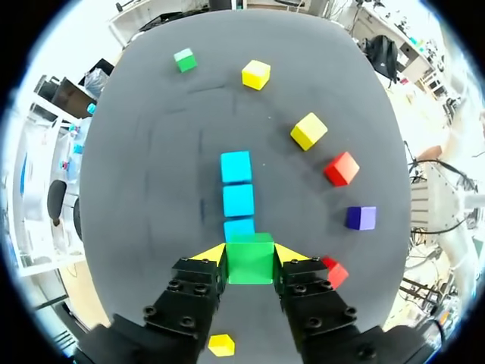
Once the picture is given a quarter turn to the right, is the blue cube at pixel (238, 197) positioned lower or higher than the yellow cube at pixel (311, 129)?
higher
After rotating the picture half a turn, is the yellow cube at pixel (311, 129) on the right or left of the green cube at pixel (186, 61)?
left
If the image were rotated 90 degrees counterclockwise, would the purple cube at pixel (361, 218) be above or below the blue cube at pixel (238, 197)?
above
